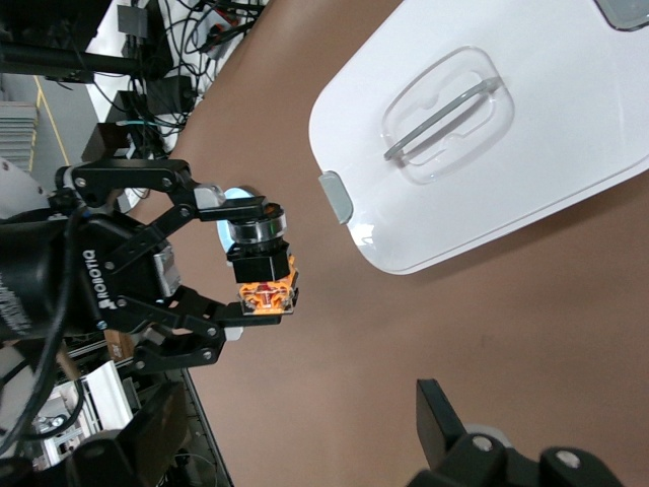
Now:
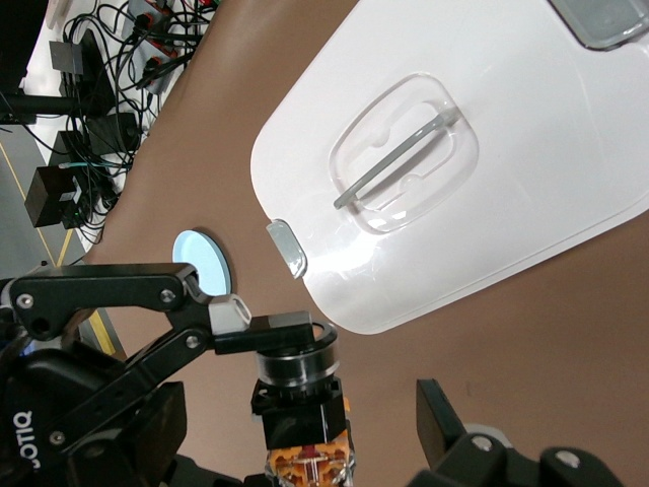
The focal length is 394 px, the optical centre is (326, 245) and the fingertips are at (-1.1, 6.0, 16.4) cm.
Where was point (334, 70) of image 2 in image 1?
[394, 40]
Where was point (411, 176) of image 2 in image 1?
[453, 134]
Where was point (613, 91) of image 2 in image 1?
[631, 66]
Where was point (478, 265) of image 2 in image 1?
[502, 212]
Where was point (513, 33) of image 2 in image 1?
[554, 14]
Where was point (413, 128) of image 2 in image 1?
[459, 91]
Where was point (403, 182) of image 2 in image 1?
[445, 139]
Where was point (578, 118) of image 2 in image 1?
[603, 88]
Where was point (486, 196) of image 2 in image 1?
[516, 153]
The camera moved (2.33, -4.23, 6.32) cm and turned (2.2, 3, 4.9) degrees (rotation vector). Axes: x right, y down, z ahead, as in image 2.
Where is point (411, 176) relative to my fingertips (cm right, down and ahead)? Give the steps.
In image 1: (453, 134)
Lens distortion: small
Without the rotation = (453, 134) rotated by (-2.2, -3, -4.9) degrees = (420, 142)
Parallax in y = 142 − 176 = -34 px
Pixels from centre = 142 − 245 = -103 px
Depth = (focal length × move down − pixels from centre × move ahead) ÷ parallax = (394 × (-4.23) − (-103) × 6.32) ÷ (-34) = (-1666.62 − (-650.96)) ÷ (-34) = -1015.66 ÷ (-34) = 29.9 cm
Right of the camera = (x − centre x) × depth ÷ focal length = (411 − 326) × 29.9 ÷ 394 = 6.5 cm
Down from the camera = (y − centre y) × depth ÷ focal length = (176 − 245) × 29.9 ÷ 394 = -5.2 cm
From the fingertips = (right, down, depth) − fingertips = (6.5, -5.2, 29.9) − (-1.1, 6.0, 16.4) = (7.6, -11.2, 13.5) cm
Between the fingers? no
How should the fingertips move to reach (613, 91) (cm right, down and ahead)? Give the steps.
In image 1: (631, 66)
Lens distortion: small
Without the rotation = (631, 66) rotated by (-2.2, -3, -4.9) degrees = (580, 67)
Parallax in x = 580 − 613 = -33 px
Pixels from centre = 580 − 326 = 254 px
Depth = (focal length × move right − pixels from centre × move ahead) ÷ parallax = (394 × 2.33 − 254 × 6.32) ÷ (-33) = (918.02 − 1605.28) ÷ (-33) = -687.26 ÷ (-33) = 20.8 cm
Right of the camera ≈ 15.4 cm
Down from the camera ≈ -8.2 cm
From the fingertips = (right, down, depth) − fingertips = (15.4, -8.2, 20.8) − (-1.1, 6.0, 16.4) = (16.5, -14.2, 4.4) cm
Between the fingers? no
